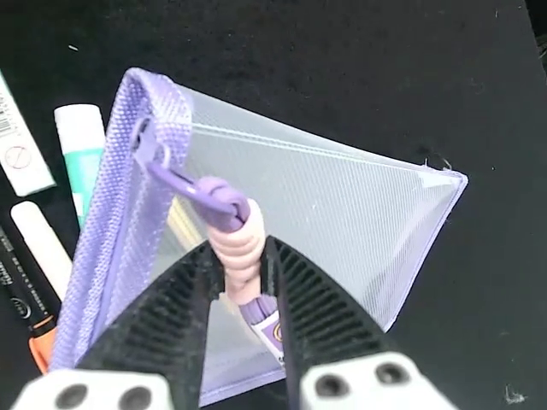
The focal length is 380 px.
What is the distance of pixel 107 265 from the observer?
0.132m

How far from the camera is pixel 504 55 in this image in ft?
1.040

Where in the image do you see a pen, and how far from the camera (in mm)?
[259, 316], 141 mm

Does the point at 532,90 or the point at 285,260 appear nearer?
the point at 285,260

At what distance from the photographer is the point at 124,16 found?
20.0 cm

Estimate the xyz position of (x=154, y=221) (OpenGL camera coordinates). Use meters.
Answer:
(-0.041, -0.005, -0.126)

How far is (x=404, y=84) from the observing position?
275 mm

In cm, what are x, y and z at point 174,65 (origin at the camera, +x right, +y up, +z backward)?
(-5.7, 7.6, -21.0)

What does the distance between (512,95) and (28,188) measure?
0.351 m

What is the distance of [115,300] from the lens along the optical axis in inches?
5.22

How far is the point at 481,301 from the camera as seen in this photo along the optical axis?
1.006 ft

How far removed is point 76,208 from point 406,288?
0.217 m

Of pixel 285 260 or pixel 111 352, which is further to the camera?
pixel 285 260

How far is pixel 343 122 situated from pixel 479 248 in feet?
0.510

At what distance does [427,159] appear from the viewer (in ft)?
0.936

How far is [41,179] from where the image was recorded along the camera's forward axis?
18.1 centimetres

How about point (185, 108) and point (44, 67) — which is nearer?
point (185, 108)

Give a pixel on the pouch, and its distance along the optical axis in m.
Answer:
(342,223), 0.239 m

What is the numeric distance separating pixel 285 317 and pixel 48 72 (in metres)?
0.168
